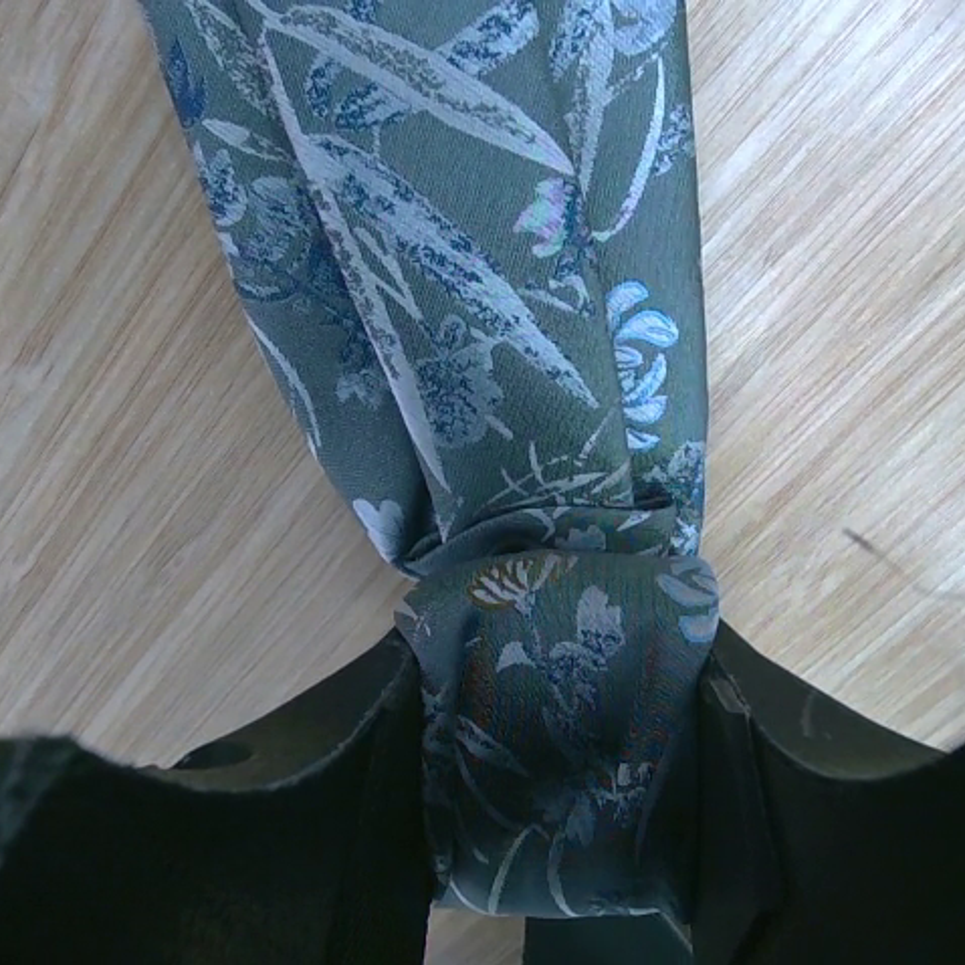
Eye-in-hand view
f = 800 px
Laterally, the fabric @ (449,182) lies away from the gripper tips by 1.4 centimetres to the left.
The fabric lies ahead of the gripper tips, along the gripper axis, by 1.5 centimetres.
